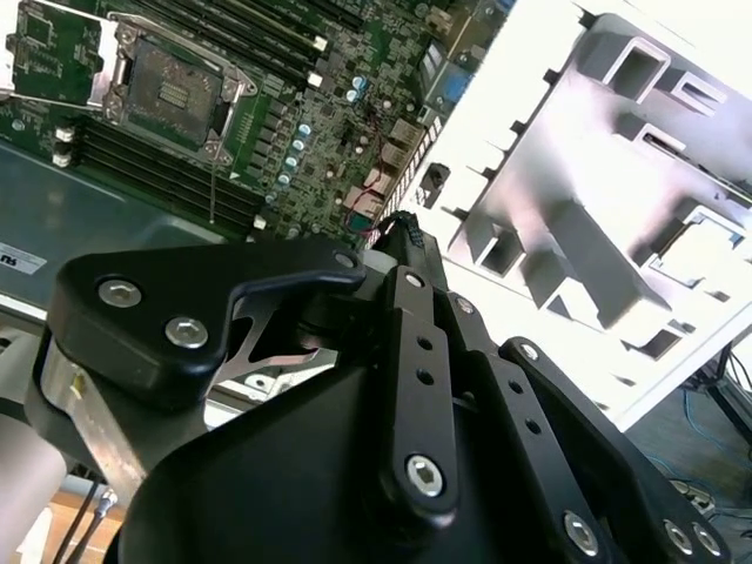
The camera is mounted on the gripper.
The breadth of the chip at (x=173, y=94) is about 58 mm.
The distance from the camera to the chip at (x=173, y=94) is 321 mm.
